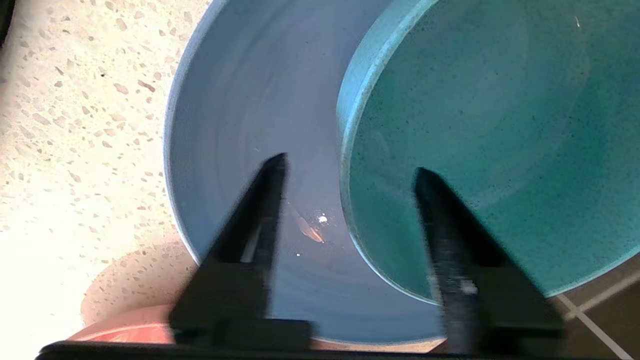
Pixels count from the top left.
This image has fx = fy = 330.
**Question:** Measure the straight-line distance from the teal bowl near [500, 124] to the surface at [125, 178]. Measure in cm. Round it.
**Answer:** About 17 cm.

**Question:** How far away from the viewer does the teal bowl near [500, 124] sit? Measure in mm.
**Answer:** It's roughly 144 mm from the lens.

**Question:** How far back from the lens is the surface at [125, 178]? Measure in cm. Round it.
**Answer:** Its depth is about 14 cm.

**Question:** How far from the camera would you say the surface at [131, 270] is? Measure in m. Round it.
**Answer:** Estimated at 0.16 m.

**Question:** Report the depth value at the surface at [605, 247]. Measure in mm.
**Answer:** The depth is 118 mm.

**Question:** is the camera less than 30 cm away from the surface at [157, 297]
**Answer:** Yes.

